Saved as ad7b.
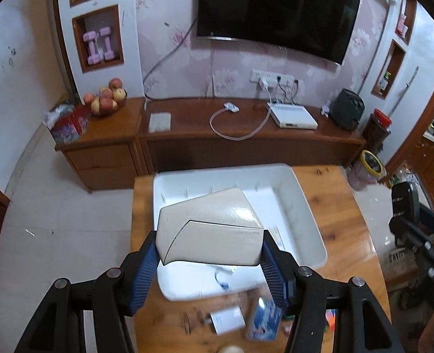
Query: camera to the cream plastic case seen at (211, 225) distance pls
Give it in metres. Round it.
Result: About 0.10 meters.
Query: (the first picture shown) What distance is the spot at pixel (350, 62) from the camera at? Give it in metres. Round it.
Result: It's roughly 1.05 meters from the lens.
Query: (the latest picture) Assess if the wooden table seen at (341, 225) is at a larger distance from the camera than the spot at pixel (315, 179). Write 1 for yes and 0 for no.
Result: 0
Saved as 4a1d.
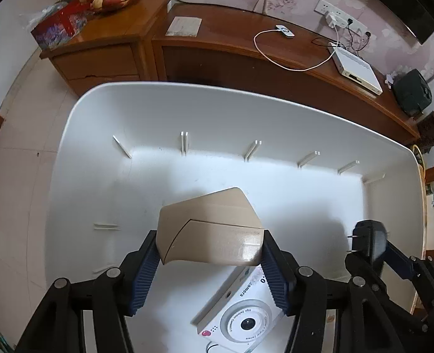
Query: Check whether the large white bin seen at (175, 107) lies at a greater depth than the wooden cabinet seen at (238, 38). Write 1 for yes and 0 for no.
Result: 0
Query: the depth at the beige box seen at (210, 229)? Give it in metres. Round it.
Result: It's roughly 0.10 meters from the lens.
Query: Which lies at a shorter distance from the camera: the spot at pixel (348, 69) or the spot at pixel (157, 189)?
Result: Pretty sure it's the spot at pixel (157, 189).
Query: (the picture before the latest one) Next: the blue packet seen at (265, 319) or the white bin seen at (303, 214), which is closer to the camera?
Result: That would be the blue packet.
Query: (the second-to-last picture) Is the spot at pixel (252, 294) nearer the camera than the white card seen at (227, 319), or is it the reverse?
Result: The closer one is the white card seen at (227, 319).
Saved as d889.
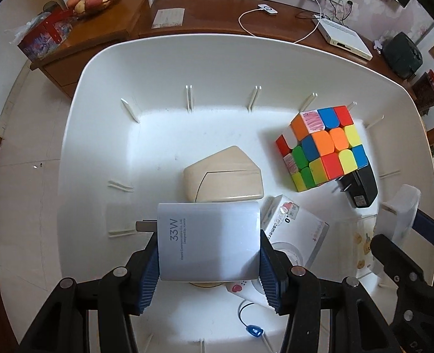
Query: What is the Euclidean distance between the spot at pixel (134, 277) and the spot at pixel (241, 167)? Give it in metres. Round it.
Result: Roughly 0.10 meters.
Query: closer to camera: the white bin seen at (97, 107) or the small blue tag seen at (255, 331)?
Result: The white bin is closest.
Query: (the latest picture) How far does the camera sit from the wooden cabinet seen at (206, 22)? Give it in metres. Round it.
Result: It's 0.59 meters away.
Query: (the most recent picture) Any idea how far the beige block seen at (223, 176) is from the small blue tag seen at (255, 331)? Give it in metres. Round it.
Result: Around 0.14 meters, point to point.
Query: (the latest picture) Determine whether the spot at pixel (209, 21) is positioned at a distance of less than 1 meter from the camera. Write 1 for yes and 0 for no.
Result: 1
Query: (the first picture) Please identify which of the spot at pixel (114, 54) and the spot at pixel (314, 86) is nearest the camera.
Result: The spot at pixel (114, 54) sits closer.
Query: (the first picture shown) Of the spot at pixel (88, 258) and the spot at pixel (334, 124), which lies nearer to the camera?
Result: It looks like the spot at pixel (88, 258) is nearer.
